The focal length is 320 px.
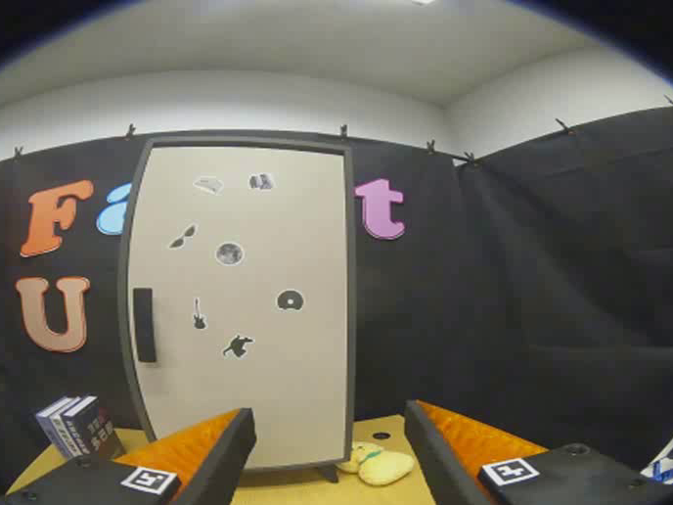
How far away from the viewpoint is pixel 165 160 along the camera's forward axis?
1.827 feet

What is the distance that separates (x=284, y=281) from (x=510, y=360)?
109.3 cm

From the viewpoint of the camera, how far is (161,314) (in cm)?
49.6

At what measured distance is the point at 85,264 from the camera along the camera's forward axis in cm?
83.1

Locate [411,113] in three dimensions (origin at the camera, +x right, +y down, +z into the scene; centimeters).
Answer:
(80.5, -177.2, 313.7)

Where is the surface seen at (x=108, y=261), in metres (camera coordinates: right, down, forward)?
(-0.746, 0.001, 0.864)

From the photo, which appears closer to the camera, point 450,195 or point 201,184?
point 201,184

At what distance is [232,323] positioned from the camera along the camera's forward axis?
1.744ft

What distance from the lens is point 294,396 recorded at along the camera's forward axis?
0.541 metres

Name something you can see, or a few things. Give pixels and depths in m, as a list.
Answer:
- tall cabinet (240, 300): 0.544 m
- yellow plush toy (381, 463): 0.589 m
- dark handle (143, 323): 0.458 m

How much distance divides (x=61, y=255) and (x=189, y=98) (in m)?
2.016

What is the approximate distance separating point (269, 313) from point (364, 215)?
2.523 ft

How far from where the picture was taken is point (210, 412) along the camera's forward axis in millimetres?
486

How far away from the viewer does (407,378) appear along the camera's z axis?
3.698 feet

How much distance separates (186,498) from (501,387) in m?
1.419

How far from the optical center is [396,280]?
1.215 metres

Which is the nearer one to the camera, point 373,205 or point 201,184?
point 201,184

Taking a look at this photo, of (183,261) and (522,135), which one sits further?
(522,135)
